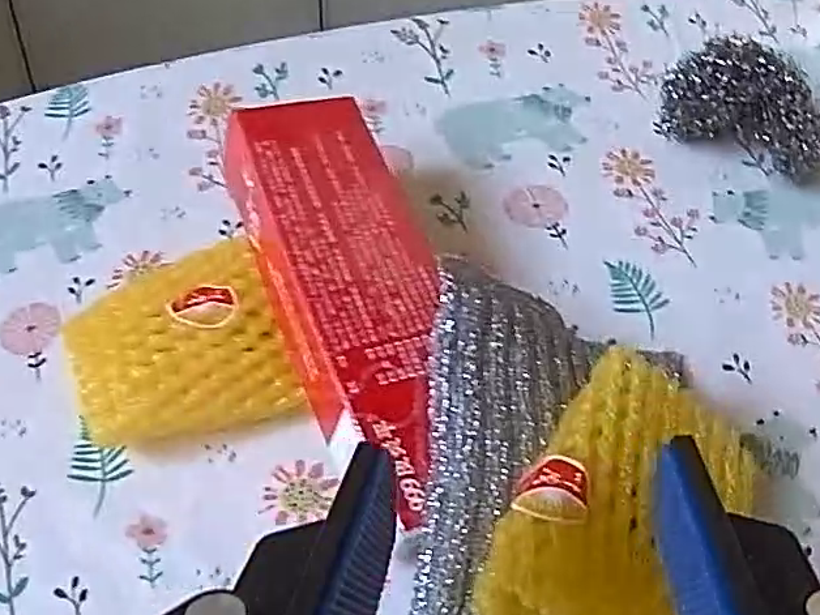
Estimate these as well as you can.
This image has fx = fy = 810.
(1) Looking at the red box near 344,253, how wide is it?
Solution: 44 mm
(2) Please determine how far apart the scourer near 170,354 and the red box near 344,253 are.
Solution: 55 mm
